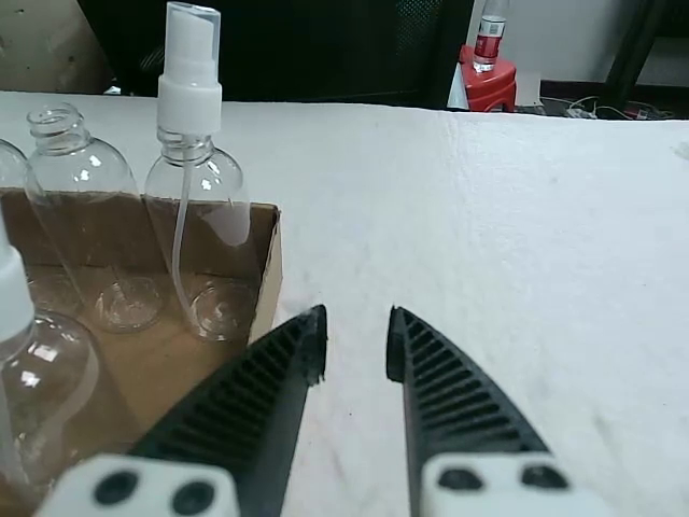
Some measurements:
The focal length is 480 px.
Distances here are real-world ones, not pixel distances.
Let me check the distance from point (606, 35) to point (606, 100). approximately 0.249m
As seen in the photo, which lies farther from the camera: point (196, 502) or point (234, 30)? point (234, 30)
How far back from the lens is point (131, 284)? approximately 0.296m
Can you tell how far point (269, 142) is from the camera? approximately 0.488m
